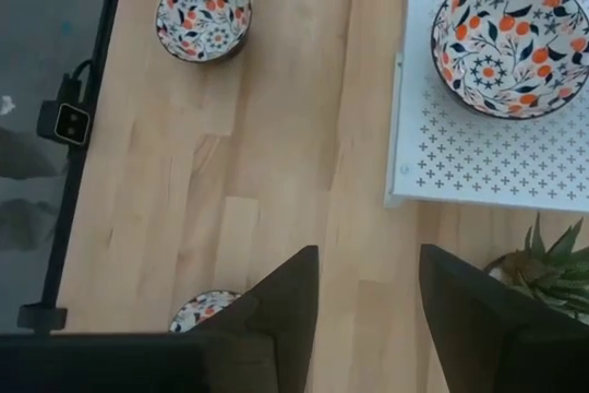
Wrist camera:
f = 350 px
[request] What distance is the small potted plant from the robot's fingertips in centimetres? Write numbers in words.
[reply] twenty-nine centimetres
